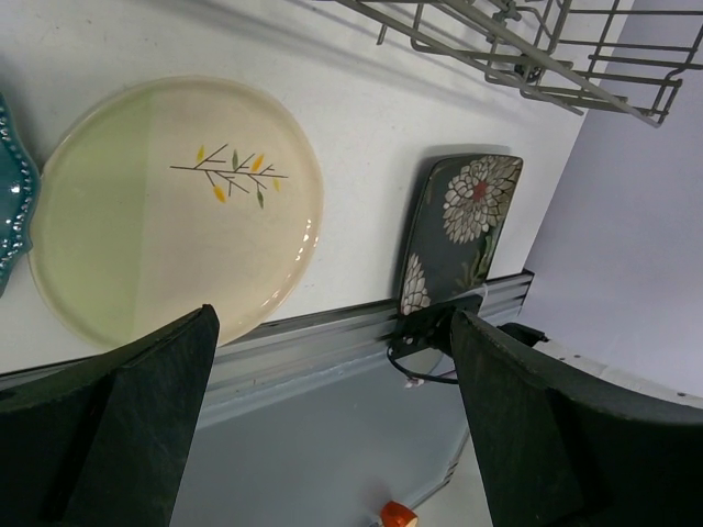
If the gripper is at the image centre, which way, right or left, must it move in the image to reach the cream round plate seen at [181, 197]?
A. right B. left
B
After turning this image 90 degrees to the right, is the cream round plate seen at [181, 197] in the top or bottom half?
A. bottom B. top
B
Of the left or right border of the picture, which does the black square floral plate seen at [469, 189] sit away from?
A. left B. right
A
